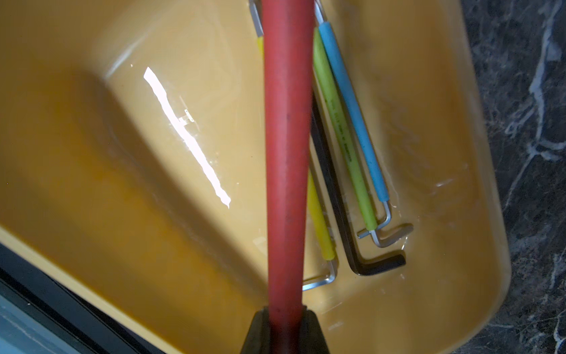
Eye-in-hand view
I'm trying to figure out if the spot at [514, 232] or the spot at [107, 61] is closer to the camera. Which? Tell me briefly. That's the spot at [107, 61].
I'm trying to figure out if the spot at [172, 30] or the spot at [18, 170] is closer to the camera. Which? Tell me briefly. That's the spot at [18, 170].
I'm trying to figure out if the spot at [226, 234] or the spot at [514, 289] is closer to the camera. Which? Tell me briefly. That's the spot at [226, 234].
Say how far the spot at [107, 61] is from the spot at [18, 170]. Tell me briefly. Looks like 60 millimeters.
